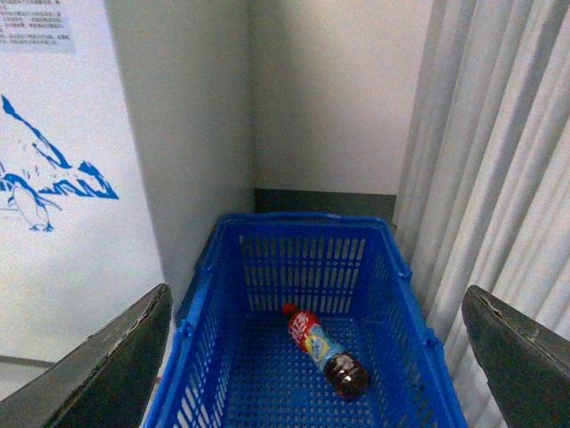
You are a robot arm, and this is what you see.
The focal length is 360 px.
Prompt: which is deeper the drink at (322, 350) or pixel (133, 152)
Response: the drink at (322, 350)

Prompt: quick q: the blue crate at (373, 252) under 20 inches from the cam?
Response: nope

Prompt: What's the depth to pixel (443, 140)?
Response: 669 millimeters

